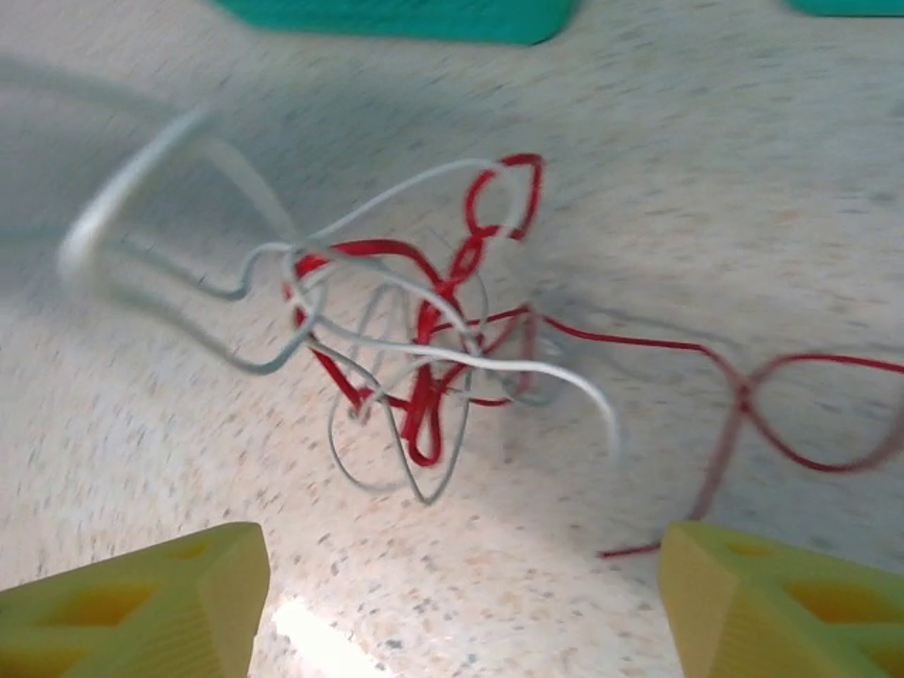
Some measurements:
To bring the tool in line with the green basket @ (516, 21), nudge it right.
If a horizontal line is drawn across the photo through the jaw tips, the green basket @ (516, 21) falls above it.
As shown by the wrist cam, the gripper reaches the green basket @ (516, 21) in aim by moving up.
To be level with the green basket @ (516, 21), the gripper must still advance 18.2 centimetres.
